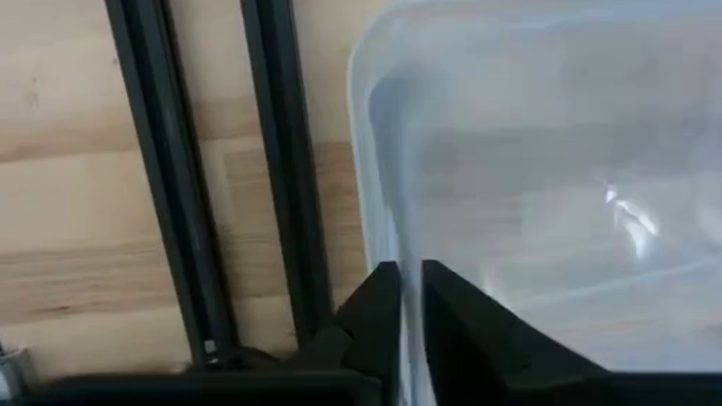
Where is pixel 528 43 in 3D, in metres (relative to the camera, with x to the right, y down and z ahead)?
(0.078, -0.074, 0.214)

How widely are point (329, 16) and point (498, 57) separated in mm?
81

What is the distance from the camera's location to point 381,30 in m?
0.213

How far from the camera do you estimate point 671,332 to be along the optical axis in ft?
0.880

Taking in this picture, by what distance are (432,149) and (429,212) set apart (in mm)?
33

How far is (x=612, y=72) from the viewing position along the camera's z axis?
0.727 feet

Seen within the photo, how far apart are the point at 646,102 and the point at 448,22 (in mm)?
109

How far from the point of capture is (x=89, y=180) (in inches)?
8.87

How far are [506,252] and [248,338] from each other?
5.79 inches

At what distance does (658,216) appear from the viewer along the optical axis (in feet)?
0.809

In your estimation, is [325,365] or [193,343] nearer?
[325,365]

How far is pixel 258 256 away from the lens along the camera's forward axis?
0.791 feet

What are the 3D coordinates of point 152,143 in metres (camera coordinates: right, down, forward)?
(-0.094, -0.027, 0.210)

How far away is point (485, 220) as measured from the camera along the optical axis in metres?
0.240

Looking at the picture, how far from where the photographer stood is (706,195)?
0.803 ft

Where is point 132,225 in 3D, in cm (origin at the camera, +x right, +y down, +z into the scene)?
(-11.5, 1.1, 23.3)

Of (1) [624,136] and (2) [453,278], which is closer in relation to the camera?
(2) [453,278]

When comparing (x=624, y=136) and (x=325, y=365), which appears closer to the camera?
(x=325, y=365)

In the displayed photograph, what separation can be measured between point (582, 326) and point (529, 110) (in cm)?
13.1

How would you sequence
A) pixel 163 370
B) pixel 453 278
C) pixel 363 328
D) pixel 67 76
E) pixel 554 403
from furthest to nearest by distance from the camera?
pixel 163 370
pixel 67 76
pixel 453 278
pixel 363 328
pixel 554 403

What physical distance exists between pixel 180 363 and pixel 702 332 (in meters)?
0.303

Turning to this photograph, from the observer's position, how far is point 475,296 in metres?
0.084

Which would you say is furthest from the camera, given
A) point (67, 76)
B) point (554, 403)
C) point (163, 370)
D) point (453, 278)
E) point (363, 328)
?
point (163, 370)
